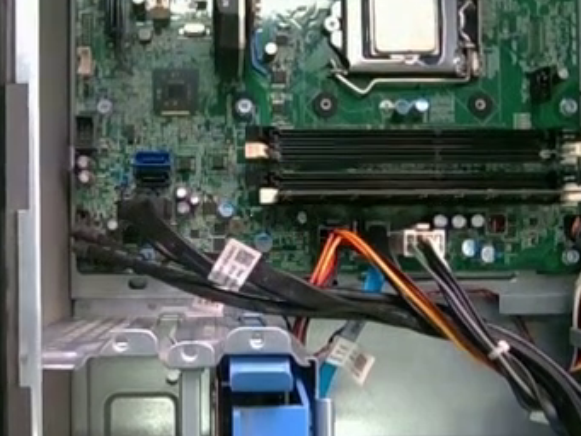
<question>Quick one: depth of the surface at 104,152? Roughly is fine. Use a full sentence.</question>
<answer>The estimated depth of the surface at 104,152 from the camera is 12 inches.</answer>
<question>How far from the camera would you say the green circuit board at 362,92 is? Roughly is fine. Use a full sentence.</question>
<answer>In camera coordinates, the green circuit board at 362,92 has a depth of 13 inches.</answer>
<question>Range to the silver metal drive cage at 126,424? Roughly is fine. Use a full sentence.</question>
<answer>The scene depth at the silver metal drive cage at 126,424 is 13 inches.</answer>
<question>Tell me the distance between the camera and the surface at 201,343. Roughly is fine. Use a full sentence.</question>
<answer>The picture puts the surface at 201,343 at a depth of 7 inches.</answer>
